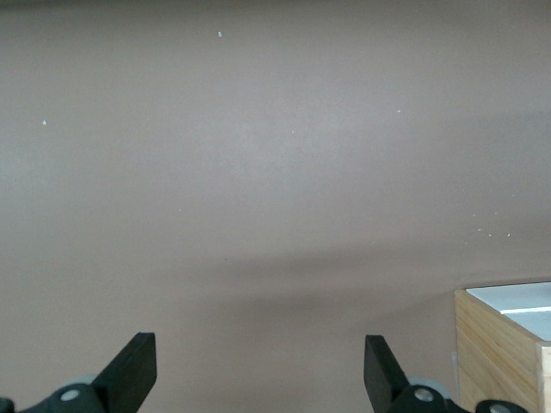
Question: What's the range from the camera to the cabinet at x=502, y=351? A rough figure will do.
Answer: 429 millimeters

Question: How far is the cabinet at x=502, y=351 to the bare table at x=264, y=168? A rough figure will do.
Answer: 405 millimeters

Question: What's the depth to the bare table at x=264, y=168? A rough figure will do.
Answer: 559 millimeters

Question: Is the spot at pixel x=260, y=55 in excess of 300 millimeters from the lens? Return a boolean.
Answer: True

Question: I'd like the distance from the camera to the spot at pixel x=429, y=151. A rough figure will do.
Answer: 541 millimeters

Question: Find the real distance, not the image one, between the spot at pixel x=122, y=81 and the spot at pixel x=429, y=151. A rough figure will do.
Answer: 492 millimeters

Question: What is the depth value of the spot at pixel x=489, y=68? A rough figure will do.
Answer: 525 millimeters

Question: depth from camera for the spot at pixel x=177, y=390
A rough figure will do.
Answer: 596 millimeters

